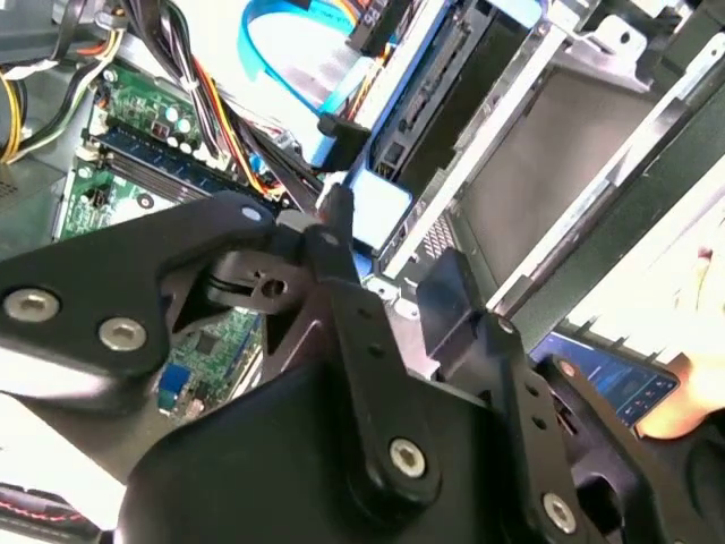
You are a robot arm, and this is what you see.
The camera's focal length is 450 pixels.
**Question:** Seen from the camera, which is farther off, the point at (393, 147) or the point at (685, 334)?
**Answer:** The point at (685, 334)

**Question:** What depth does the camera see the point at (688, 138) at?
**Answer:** 0.140 meters

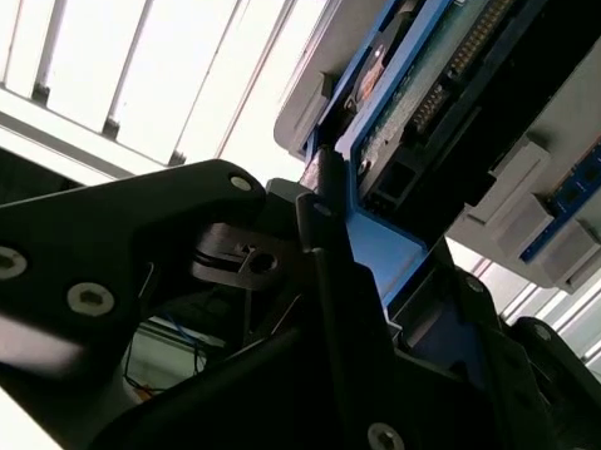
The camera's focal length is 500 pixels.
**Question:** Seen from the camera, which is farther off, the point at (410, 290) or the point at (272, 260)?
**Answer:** The point at (410, 290)

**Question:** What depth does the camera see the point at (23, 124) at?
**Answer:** 0.292 meters

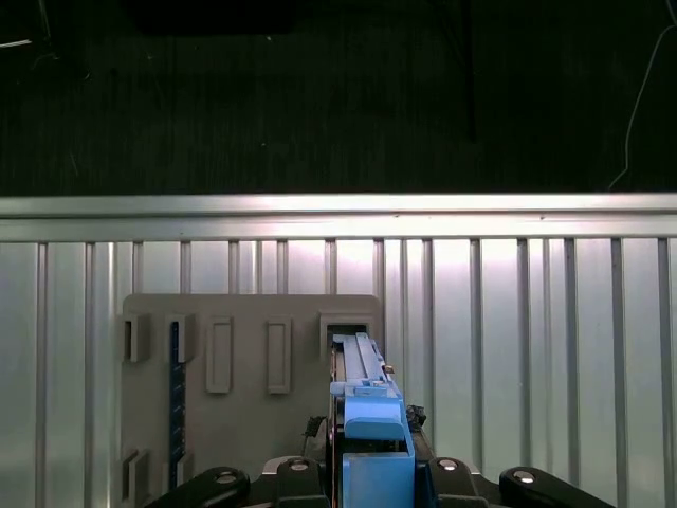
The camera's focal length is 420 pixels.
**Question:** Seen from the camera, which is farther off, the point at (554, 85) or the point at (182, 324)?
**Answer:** The point at (554, 85)

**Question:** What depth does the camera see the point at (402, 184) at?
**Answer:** 1.114 meters

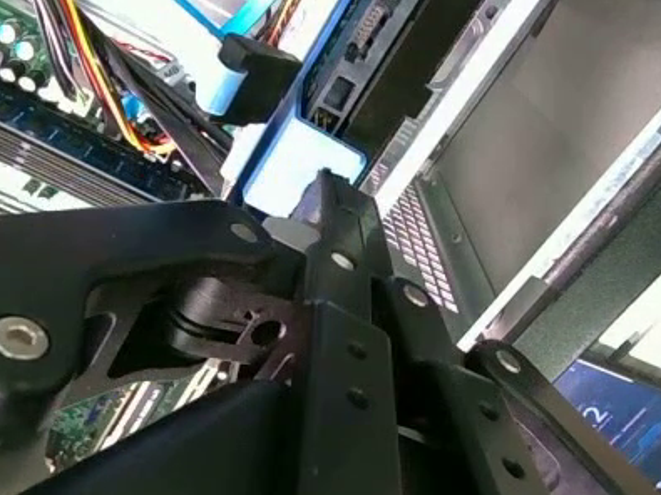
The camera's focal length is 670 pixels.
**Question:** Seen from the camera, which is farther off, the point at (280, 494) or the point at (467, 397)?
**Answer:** The point at (467, 397)

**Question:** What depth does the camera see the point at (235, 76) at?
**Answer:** 0.102 meters

